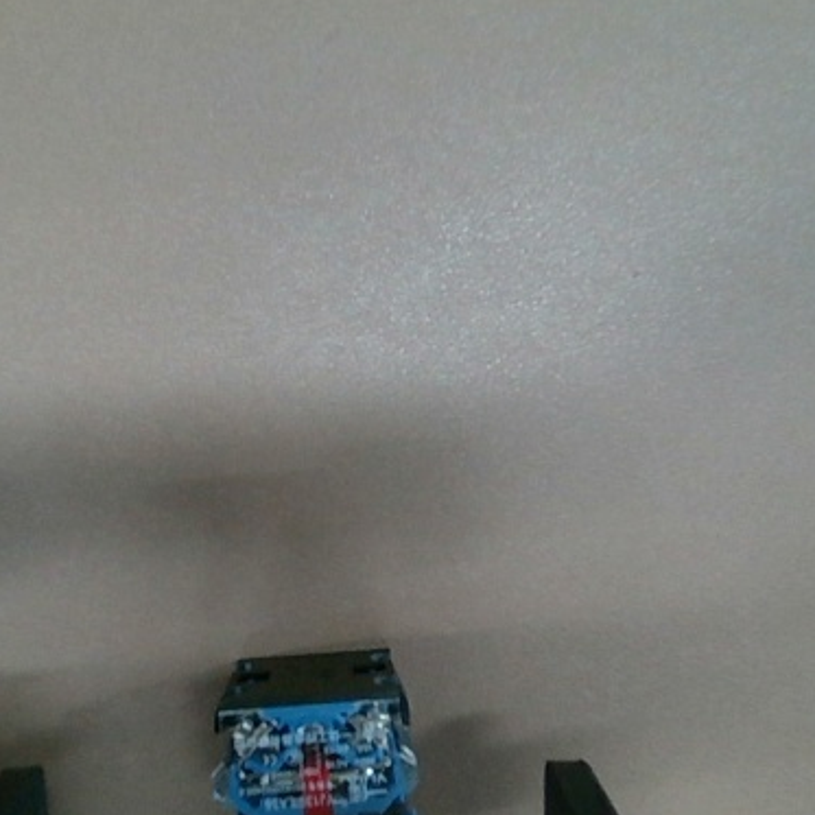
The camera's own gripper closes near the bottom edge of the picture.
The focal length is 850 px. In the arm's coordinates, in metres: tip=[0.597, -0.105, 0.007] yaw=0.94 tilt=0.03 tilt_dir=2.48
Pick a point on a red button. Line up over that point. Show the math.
Red button: at (309, 763)
Where the gripper would land: (297, 778)
Gap right in the picture ≈ 0.002 m
Gap up in the picture ≈ 0.005 m
Picture right, in the arm's axes = (cos(yaw), sin(yaw)) = (cos(0.94), sin(0.94)) = (0.590, 0.808)
Picture up, in the arm's axes = (-sin(yaw), cos(yaw)) = (-0.808, 0.590)
Move = gap right * picture right + gap up * picture up = 0.002 * (0.590, 0.808) + 0.005 * (-0.808, 0.590) = (-0.003, 0.005) m
New position = tip + move = (0.597, -0.105) + (-0.003, 0.005) = (0.594, -0.100) m
Distance to move = sqrt((-0.003)^2 + 0.005^2) = 0.006 m
Lined up before the move (within 0.02 m)? 0.006 < 0.02, so yes
